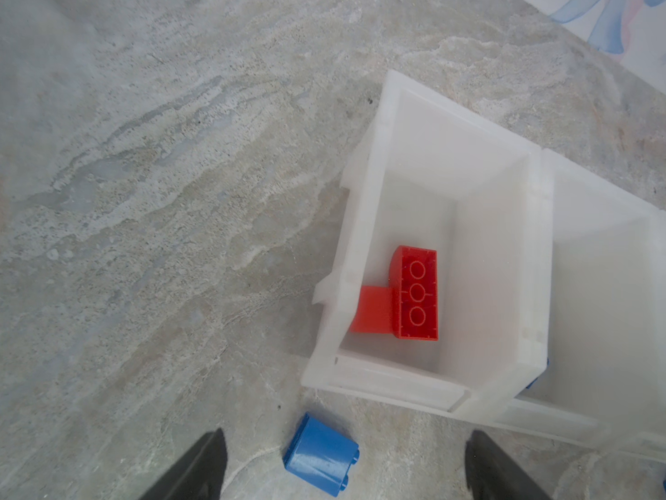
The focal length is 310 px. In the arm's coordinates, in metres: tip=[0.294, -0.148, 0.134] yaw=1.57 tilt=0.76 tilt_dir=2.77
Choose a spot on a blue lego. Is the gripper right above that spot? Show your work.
Blue lego: pixel (320, 457)
Going straight down, the gripper lands at: (289, 390)
Gap right in the picture ≈ 0.018 m
Gap up in the picture ≈ -0.036 m
Picture right, in the arm's axes = (cos(yaw), sin(yaw)) = (cos(1.57), sin(1.57)) = (0.001, 1.000)
Picture up, in the arm's axes = (-sin(yaw), cos(yaw)) = (-1.000, 0.001)
Move = gap right * picture right + gap up * picture up = 0.018 * (0.001, 1.000) + (-0.036) * (-1.000, 0.001) = (0.036, 0.018) m
New position = tip + move = (0.294, -0.148) + (0.036, 0.018) = (0.330, -0.130) m
Length of the move = sqrt(0.036^2 + 0.018^2) = 0.040 m
Lined up (within 0.02 m)? 0.040 >= 0.02, so no
